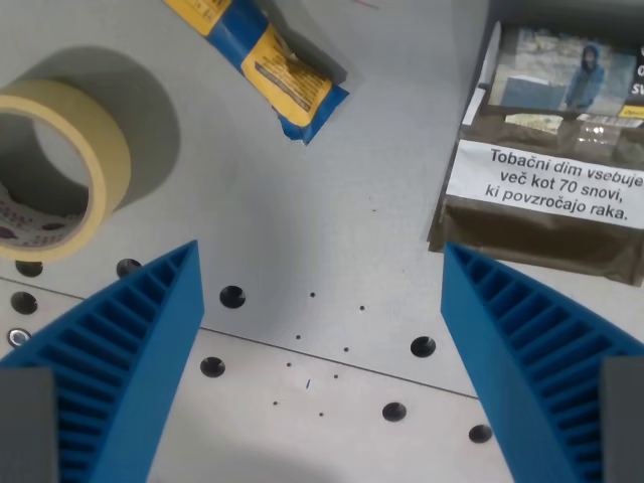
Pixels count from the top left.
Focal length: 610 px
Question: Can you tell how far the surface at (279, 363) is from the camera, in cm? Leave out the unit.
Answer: 44.1

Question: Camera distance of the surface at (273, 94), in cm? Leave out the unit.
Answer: 33.2

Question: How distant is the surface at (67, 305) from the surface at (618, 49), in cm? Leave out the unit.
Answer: 37.4

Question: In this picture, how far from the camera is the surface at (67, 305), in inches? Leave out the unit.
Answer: 16.6

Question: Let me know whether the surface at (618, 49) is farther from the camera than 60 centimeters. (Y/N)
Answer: N

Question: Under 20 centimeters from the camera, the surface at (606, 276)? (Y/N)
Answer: N

